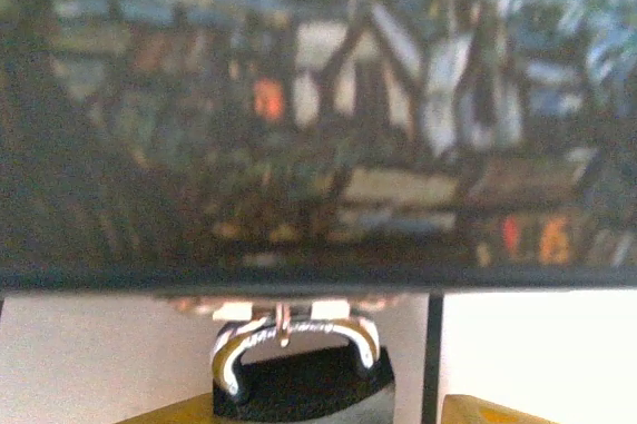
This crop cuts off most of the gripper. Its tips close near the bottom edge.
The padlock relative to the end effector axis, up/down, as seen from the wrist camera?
About 1.1 centimetres up.

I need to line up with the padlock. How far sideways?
0.5 centimetres left, approximately.

